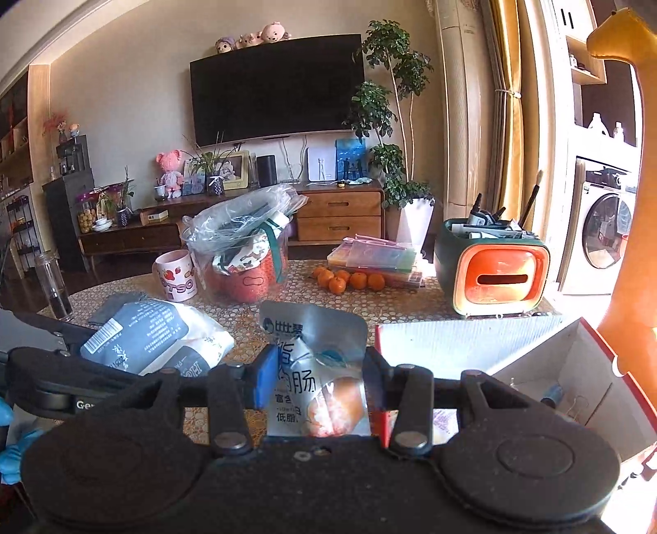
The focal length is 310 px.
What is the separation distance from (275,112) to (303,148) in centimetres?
33.1

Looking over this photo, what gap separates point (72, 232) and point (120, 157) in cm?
80.2

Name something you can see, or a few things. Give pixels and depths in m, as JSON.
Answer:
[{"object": "open red-and-white cardboard box", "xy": [472, 345], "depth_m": 0.322}, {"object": "green-and-orange organiser", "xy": [492, 270], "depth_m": 0.443}]

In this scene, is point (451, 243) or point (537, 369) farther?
point (451, 243)

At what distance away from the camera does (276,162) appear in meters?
2.036

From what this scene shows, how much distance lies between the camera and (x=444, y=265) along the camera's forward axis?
50.4 centimetres

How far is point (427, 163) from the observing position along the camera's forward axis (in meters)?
1.747

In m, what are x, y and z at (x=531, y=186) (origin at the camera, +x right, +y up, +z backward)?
(1.111, 0.499, -1.295)

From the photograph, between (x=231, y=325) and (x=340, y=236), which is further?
(x=340, y=236)

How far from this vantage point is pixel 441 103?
1550 mm

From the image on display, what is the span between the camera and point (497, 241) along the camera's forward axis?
42.3cm

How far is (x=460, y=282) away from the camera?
0.457 meters

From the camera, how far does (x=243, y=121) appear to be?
1.821m

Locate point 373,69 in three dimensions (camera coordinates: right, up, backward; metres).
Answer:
(0.315, 1.306, -1.551)

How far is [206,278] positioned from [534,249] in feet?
2.024

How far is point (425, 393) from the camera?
75 millimetres

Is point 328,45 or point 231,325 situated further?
point 328,45

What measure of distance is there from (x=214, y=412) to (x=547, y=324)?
0.382m
